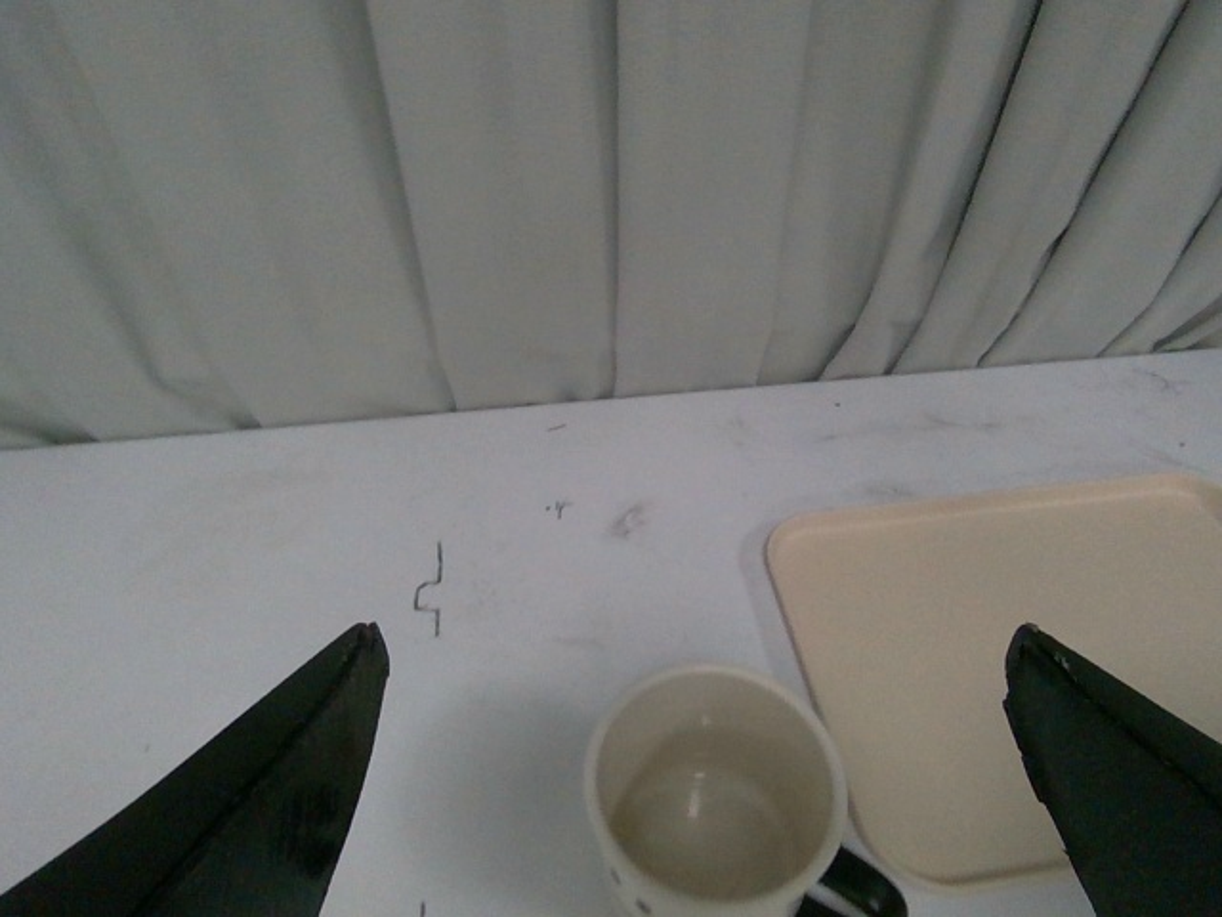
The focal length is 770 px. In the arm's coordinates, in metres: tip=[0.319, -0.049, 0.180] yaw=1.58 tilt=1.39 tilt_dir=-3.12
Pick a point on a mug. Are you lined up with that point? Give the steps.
Mug: at (715, 788)
Going straight down, the gripper lands: below the image
Offset right in the image: about 0.036 m
Offset up in the image: about 0.113 m
Image right, in the arm's axes = (cos(yaw), sin(yaw)) = (cos(1.58), sin(1.58)) = (-0.009, 1.000)
Image up, in the arm's axes = (-sin(yaw), cos(yaw)) = (-1.000, -0.009)
Move = offset right * image right + offset up * image up = 0.036 * (-0.009, 1.000) + 0.113 * (-1.000, -0.009) = (-0.113, 0.035) m
Goal = tip + move = (0.319, -0.049) + (-0.113, 0.035) = (0.206, -0.014) m
Length of the move = sqrt((-0.113)^2 + 0.035^2) = 0.118 m
Lined up (within 0.02 m)? 0.118 >= 0.02, so no
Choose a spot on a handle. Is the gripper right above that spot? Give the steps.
Handle: at (850, 877)
Going straight down, the gripper lands: below the image
Offset right in the image: about 0.071 m
Offset up in the image: about 0.044 m
Image right, in the arm's axes = (cos(yaw), sin(yaw)) = (cos(1.58), sin(1.58)) = (-0.009, 1.000)
Image up, in the arm's axes = (-sin(yaw), cos(yaw)) = (-1.000, -0.009)
Move = offset right * image right + offset up * image up = 0.071 * (-0.009, 1.000) + 0.044 * (-1.000, -0.009) = (-0.045, 0.071) m
Goal = tip + move = (0.319, -0.049) + (-0.045, 0.071) = (0.274, 0.022) m
Length of the move = sqrt((-0.045)^2 + 0.071^2) = 0.084 m
Lined up (within 0.02 m)? 0.084 >= 0.02, so no
